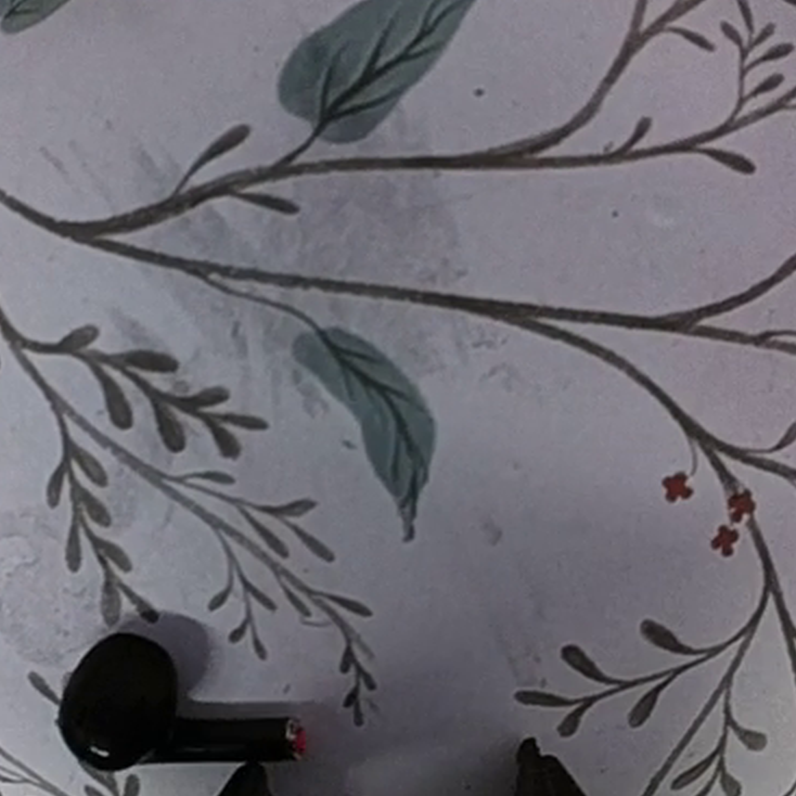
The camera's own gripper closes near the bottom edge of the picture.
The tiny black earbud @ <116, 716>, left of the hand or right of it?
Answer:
left
